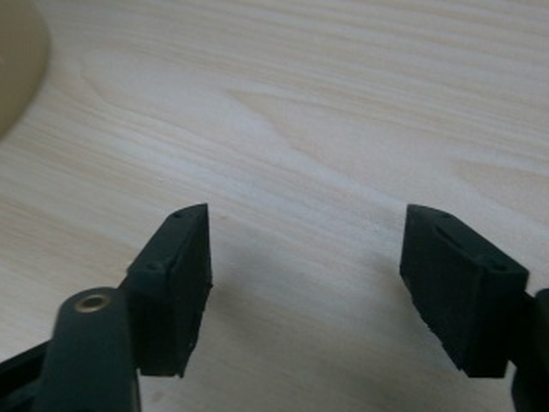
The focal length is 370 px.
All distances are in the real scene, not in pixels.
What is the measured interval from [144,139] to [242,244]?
5.5 centimetres

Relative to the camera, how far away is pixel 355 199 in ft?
0.400

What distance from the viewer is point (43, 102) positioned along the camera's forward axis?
5.75 inches

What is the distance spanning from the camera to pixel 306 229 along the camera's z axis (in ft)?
0.387

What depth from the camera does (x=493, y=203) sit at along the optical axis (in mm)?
120

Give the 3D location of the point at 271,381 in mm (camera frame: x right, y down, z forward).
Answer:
(-1, 47, 99)

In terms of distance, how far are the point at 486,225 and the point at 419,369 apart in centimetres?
5.0

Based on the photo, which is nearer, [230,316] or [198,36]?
[230,316]

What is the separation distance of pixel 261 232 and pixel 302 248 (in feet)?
0.045

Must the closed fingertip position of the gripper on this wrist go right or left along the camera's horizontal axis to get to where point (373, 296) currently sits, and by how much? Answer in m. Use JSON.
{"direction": "right", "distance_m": 0.020}

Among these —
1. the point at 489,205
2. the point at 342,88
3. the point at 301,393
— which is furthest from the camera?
the point at 342,88

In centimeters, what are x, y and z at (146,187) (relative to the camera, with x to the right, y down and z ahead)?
(-4.4, -0.6, 12.7)

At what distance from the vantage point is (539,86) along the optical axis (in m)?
0.140

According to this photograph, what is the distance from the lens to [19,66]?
0.475 feet

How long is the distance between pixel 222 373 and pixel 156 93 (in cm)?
10.5

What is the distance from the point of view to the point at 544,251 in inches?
4.42

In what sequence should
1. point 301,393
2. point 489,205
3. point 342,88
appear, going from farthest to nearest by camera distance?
point 342,88 → point 489,205 → point 301,393

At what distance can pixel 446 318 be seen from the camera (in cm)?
7.3

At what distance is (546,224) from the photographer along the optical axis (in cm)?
11.6

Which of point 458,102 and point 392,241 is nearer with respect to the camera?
point 392,241

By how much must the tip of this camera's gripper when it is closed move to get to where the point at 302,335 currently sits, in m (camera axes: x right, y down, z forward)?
(-0.001, 0.030, -0.008)

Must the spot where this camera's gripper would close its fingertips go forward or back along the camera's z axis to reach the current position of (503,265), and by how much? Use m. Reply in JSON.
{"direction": "back", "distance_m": 0.049}

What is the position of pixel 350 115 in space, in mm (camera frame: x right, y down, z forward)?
(28, -33, 137)

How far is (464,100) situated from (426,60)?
0.91 inches

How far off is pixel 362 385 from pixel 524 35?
0.151 m

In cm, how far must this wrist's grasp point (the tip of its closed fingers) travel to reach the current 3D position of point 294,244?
0.7

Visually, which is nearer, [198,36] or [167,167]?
[167,167]
